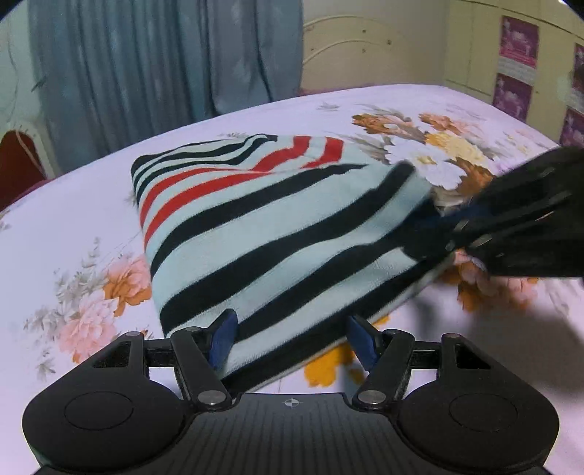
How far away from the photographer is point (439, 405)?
0.173 ft

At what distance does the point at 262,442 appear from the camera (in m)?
0.047

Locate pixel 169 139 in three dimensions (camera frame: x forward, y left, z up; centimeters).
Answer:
(41.8, 21.5, 19.7)

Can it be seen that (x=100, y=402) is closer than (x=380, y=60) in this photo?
Yes

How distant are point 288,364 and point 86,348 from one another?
0.169 m

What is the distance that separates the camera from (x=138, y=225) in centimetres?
26.4

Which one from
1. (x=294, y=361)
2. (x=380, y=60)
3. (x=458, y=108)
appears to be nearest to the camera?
(x=294, y=361)

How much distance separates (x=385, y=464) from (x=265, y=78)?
64.14 inches

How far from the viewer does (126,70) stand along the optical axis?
3.007 ft

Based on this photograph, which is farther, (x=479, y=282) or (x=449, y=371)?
(x=479, y=282)

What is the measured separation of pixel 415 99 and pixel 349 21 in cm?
135.5

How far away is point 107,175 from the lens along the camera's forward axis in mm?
348

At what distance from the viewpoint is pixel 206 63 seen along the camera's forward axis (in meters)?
1.114

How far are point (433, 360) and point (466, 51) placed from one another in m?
2.866

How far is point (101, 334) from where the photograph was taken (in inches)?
6.94

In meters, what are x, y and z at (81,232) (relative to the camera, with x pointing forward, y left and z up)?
(0.259, 0.256, 0.023)

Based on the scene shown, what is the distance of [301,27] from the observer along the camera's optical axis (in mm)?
1177

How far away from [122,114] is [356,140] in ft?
4.145

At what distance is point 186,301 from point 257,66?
4.976ft

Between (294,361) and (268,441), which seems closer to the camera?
(268,441)

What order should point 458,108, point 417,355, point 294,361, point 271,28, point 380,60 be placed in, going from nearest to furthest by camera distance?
point 417,355 → point 294,361 → point 458,108 → point 271,28 → point 380,60

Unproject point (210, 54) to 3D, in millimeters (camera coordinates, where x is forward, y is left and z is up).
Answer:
(1084, 413, 1003)

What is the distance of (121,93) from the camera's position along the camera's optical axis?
0.975 metres
